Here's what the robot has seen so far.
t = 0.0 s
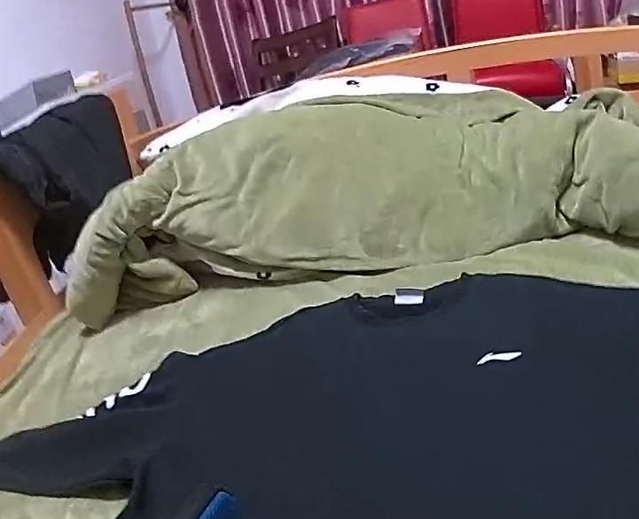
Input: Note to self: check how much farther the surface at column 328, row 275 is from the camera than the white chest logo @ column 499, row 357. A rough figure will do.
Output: 33 cm
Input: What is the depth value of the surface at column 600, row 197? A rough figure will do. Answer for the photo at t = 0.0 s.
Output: 69 cm
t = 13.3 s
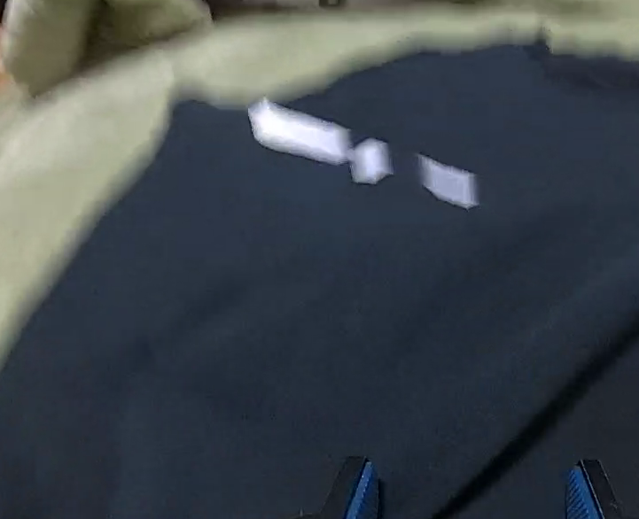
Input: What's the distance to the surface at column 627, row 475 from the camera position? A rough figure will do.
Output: 10 cm
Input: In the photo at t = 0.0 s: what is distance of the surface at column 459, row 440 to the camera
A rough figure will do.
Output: 46 cm
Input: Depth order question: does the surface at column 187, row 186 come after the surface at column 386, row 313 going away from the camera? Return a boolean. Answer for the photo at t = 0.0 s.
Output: True
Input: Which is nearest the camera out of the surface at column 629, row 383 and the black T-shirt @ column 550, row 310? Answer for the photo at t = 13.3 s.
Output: The surface at column 629, row 383
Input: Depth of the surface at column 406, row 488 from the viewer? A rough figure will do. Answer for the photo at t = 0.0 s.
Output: 43 cm
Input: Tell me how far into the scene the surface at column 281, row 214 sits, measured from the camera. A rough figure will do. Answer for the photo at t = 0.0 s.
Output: 89 cm
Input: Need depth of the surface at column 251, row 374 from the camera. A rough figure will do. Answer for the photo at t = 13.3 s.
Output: 16 cm
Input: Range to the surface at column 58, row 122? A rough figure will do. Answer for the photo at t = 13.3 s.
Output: 48 cm
